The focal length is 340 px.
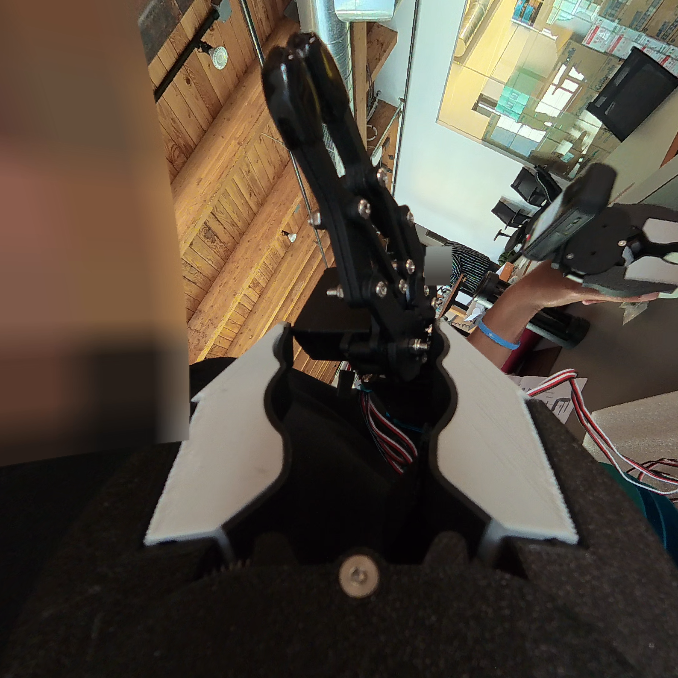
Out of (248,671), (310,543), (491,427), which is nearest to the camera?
(248,671)

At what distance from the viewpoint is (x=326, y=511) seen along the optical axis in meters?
0.28

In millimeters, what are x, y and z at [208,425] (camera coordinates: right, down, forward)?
(-31, 21, 85)

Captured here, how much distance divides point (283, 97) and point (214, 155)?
3166 mm

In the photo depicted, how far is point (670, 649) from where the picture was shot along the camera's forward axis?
0.04 meters

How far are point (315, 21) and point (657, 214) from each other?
9.659 ft

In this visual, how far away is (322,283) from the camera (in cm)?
15.4

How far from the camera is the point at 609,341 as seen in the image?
45.1 cm

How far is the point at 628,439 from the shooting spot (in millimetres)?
325

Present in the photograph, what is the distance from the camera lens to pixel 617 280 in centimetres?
31.0

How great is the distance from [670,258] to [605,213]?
74 mm

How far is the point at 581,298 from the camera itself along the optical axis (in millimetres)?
374

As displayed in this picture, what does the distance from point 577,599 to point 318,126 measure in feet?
0.35

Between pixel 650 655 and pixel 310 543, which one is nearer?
pixel 650 655

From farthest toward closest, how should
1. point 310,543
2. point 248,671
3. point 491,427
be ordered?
point 310,543 → point 491,427 → point 248,671

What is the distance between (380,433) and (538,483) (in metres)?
0.23

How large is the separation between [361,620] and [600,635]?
0.03 metres

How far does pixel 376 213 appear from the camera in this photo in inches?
4.36

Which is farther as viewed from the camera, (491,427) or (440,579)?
(491,427)

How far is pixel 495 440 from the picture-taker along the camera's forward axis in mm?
75

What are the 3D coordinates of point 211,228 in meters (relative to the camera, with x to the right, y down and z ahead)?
(-1.198, -1.033, 3.421)

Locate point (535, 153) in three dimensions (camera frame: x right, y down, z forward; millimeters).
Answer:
(2703, -2529, 4685)

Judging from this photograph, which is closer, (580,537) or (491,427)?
(580,537)
